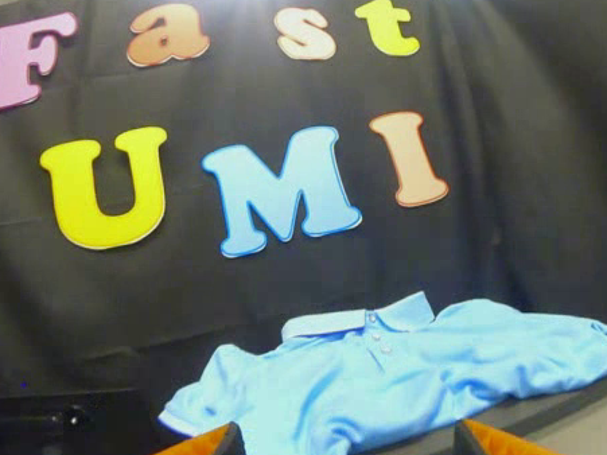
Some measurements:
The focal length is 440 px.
The segment joining the spot at (x=135, y=382) and the light blue polo shirt @ (x=397, y=382) has a length of 82.3cm.
Between the spot at (x=224, y=279) and the light blue polo shirt @ (x=397, y=382), the lens is nearest to the light blue polo shirt @ (x=397, y=382).
In the depth comparison of the spot at (x=135, y=382) and the spot at (x=421, y=104), the closer one is the spot at (x=135, y=382).
Seen from the camera, the spot at (x=315, y=47) lies at a depth of 121.4cm.
From the lens, the spot at (x=533, y=209) is about 107.1cm away.
Between the spot at (x=191, y=164) and the spot at (x=416, y=417), the lens is nearest to the spot at (x=416, y=417).
The spot at (x=421, y=104) lies at a distance from the spot at (x=533, y=209) of about 48.5cm.
The 3D distance between the spot at (x=224, y=279) and the spot at (x=416, y=417) comes to 81.9cm.
